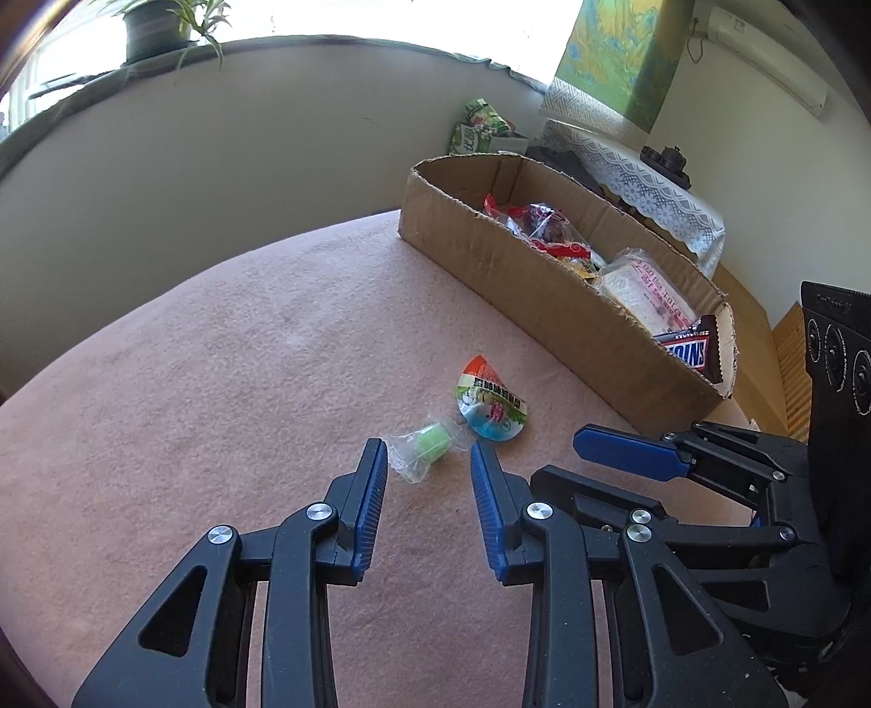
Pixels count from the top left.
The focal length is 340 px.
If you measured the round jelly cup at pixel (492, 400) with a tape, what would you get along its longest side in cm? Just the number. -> 4.1
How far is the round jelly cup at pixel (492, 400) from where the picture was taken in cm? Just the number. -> 15.7
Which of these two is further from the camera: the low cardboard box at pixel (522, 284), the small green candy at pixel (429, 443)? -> low cardboard box
